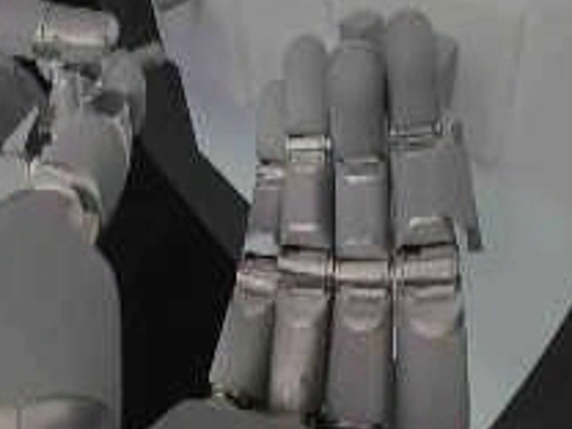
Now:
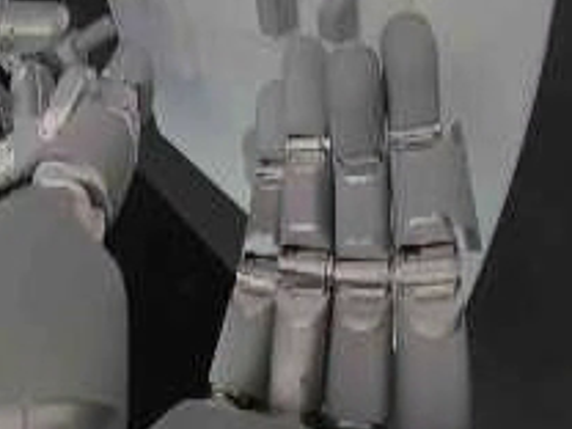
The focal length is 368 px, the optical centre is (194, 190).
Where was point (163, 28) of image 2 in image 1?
[217, 49]
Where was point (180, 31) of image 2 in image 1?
[235, 54]
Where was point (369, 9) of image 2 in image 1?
[467, 70]
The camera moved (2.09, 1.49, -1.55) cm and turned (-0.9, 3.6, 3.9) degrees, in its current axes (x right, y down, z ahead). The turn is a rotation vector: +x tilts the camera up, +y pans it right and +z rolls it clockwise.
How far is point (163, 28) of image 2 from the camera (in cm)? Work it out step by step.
Same point in image 1: (217, 49)
Lens distortion: too large to triangulate
Depth ≈ 31.5 cm
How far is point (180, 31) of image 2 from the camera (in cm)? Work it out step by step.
Same point in image 1: (235, 54)
Lens distortion: too large to triangulate
Depth ≈ 29.6 cm
